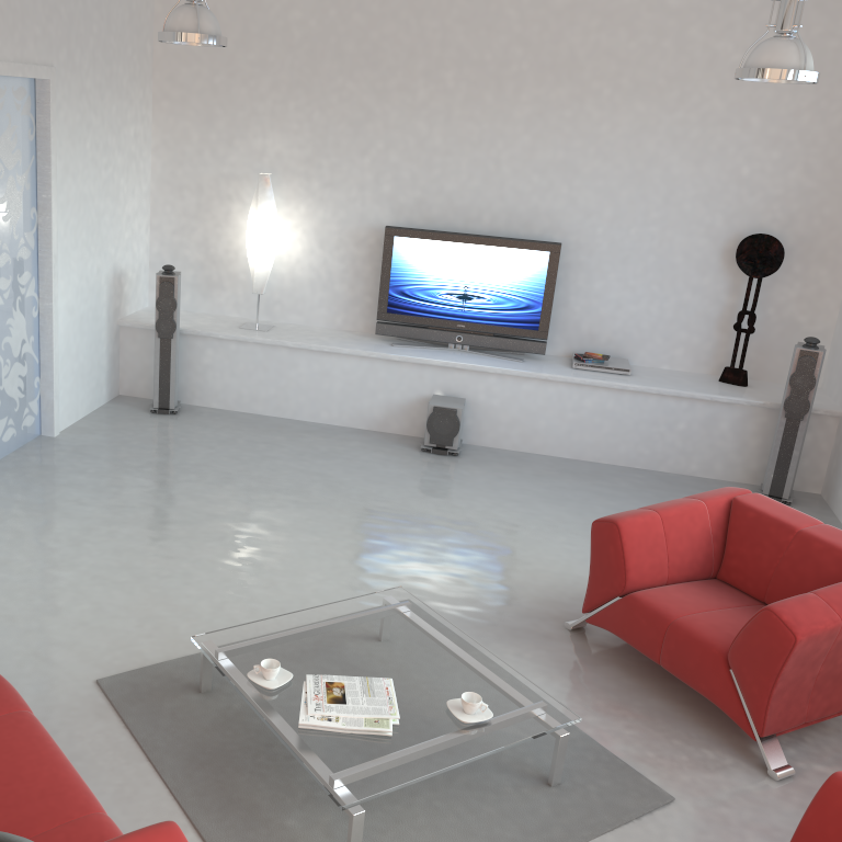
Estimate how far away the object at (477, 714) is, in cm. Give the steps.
Edges: (449, 713), (492, 711)
Actual size ≈ 16.1 cm
Size in the image = √((492 - 449)² + (713 - 711)²) = 43 px
Focal length ≈ 970 px
Depth = focal length · actual size / size in the image = 970 · 16.1 / 43 = 363.2 cm
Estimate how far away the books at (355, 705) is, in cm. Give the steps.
Edges: (300, 703), (399, 712)
Actual size ≈ 37.4 cm
Size in the image = √((399 - 300)² + (712 - 703)²) = 99 px
Depth = focal length · actual size / size in the image = 970 · 37.4 / 99 = 366.4 cm
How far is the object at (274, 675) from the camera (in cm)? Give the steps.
Edges: (255, 664), (282, 688)
Actual size ≈ 14.1 cm
Size in the image = √((282 - 255)² + (688 - 664)²) = 36 px
Depth = focal length · actual size / size in the image = 970 · 14.1 / 36 = 379.9 cm
